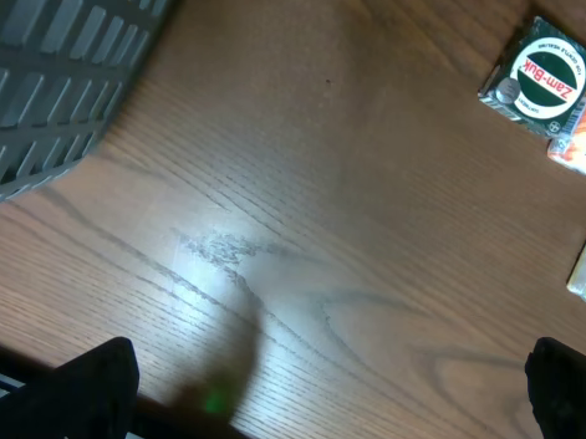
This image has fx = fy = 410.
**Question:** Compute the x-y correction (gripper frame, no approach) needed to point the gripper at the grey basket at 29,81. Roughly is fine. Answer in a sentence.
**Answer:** It's 5 inches left and 2 inches up in the gripper's frame.

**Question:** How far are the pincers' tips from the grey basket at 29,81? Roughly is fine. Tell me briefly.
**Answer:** Looks like 7 inches.

